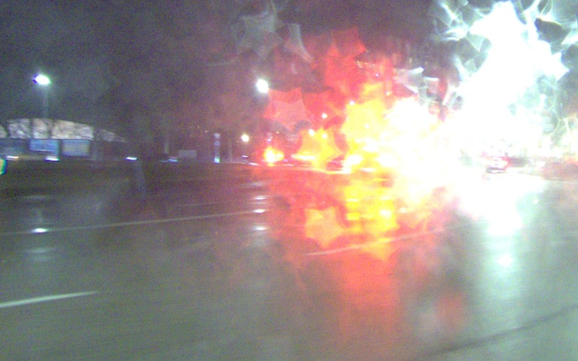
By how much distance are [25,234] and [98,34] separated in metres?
17.7

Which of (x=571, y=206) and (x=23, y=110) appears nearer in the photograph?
(x=571, y=206)

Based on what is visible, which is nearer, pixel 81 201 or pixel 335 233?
pixel 335 233

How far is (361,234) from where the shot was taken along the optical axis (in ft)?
27.4

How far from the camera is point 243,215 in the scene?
10595mm

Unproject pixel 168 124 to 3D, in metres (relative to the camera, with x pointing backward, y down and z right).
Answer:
(-70.08, -7.10, -15.47)

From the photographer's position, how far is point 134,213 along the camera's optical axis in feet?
35.4

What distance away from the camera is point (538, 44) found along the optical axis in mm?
41490

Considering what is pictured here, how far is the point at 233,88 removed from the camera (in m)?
71.3

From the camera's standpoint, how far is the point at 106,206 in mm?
12123

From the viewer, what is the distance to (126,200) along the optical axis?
13129 millimetres

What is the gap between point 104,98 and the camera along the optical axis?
2450 cm

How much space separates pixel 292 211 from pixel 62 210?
4.67m

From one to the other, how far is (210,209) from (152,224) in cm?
203

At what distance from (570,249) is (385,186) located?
10.4 m

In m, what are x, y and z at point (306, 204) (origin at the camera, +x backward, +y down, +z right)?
(-12.51, 0.55, 0.44)

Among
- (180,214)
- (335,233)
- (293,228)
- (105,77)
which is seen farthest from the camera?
(105,77)

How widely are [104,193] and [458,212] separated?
909cm

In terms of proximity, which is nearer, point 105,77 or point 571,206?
point 571,206

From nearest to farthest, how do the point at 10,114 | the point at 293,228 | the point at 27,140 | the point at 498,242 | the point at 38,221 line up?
the point at 498,242, the point at 293,228, the point at 38,221, the point at 27,140, the point at 10,114

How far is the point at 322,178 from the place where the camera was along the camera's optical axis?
68.3ft

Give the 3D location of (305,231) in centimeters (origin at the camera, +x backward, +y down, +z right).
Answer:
(-864, 82, 30)

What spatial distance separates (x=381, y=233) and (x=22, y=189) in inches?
411
